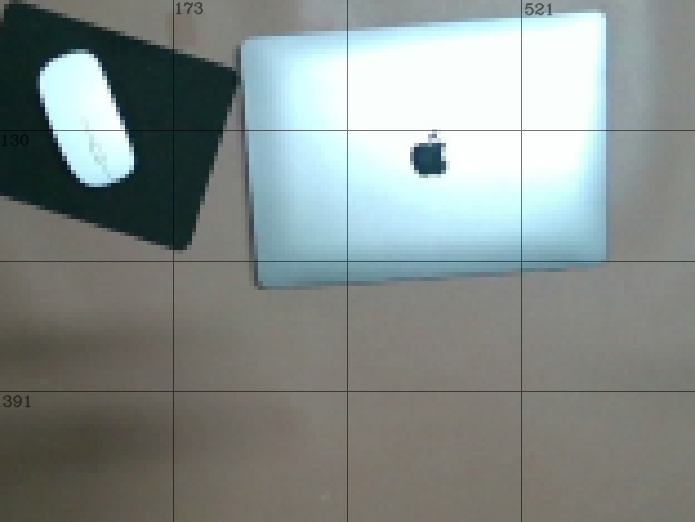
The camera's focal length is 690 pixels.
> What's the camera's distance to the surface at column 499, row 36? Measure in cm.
59.7 cm
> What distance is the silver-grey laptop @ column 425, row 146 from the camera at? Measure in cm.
60.2 cm
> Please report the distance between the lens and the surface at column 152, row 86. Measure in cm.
57.9 cm
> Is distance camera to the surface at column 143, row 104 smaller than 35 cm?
no
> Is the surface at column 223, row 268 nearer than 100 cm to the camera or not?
yes
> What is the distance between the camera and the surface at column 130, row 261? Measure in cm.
59.7 cm
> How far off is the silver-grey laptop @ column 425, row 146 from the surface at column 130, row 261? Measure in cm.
27.4 cm
